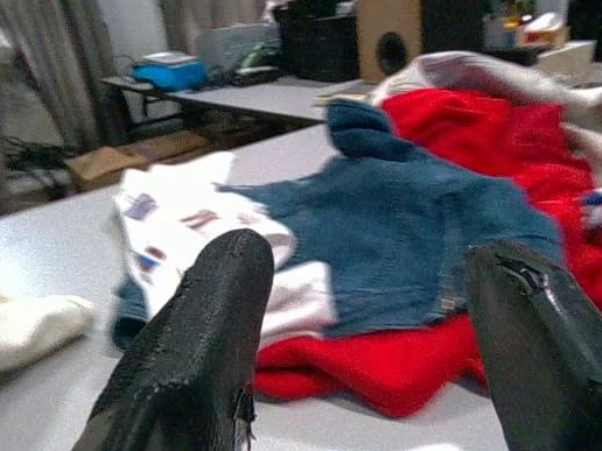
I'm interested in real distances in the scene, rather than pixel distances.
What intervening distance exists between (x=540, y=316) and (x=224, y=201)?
1.572 ft

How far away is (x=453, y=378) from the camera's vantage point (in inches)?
10.59

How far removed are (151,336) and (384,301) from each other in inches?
10.09

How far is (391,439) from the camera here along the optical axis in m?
0.252

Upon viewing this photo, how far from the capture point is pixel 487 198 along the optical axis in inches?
12.36

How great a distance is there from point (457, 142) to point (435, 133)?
0.021m

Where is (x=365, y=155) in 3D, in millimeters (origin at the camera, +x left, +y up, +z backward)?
(-58, 61, -419)

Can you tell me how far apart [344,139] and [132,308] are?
217 mm

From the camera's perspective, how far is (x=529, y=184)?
1.193 feet

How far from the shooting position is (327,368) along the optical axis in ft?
0.904

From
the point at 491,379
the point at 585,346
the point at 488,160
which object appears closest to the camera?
the point at 585,346

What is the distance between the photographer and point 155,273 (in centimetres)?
39.4

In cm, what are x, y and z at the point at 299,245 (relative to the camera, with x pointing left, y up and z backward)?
(0.1, -1.8, -41.6)

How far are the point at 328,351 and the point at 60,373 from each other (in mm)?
193

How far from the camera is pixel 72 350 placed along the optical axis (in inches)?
14.28

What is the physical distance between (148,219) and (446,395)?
0.356m

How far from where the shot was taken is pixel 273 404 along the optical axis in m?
0.284

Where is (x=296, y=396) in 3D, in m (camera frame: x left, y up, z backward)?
(0.002, -0.101, -0.283)

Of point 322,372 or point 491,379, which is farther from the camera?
point 322,372

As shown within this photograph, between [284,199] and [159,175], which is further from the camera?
[159,175]

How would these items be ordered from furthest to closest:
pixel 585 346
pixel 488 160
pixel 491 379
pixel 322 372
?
pixel 488 160 → pixel 322 372 → pixel 491 379 → pixel 585 346

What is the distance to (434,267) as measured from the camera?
1.044 ft
